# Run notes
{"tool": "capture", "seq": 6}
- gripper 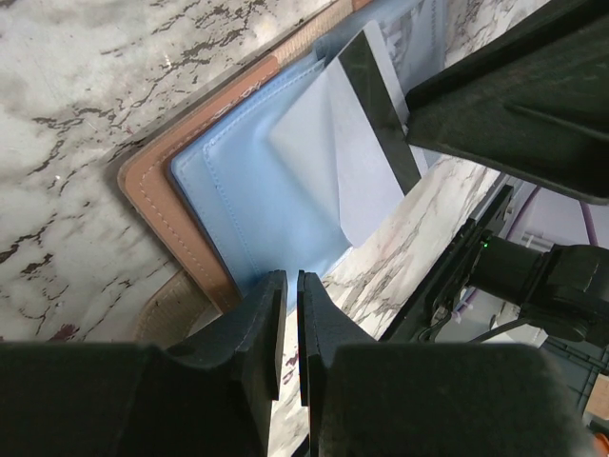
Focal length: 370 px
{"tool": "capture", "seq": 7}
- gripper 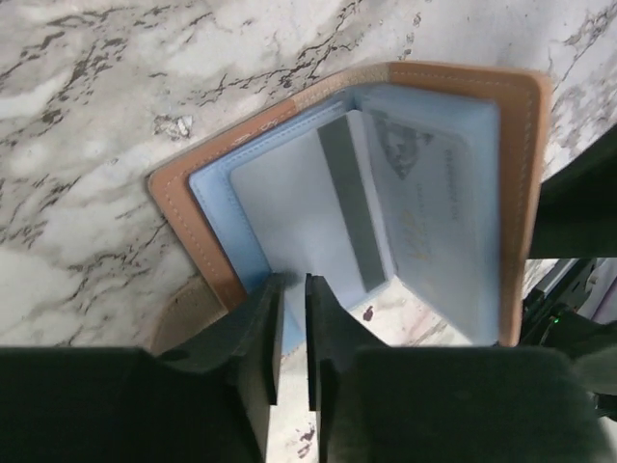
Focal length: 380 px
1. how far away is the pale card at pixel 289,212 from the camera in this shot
about 5.6 in
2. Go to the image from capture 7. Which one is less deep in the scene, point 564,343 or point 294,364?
point 294,364
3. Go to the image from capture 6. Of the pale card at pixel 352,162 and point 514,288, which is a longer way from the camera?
point 514,288
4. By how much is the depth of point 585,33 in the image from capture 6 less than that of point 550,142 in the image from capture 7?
6.0 in
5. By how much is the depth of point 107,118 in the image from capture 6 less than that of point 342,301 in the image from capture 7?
3.5 in
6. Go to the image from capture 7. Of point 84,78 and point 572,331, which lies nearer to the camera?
point 84,78
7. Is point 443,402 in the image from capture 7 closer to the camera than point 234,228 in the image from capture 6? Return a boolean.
true
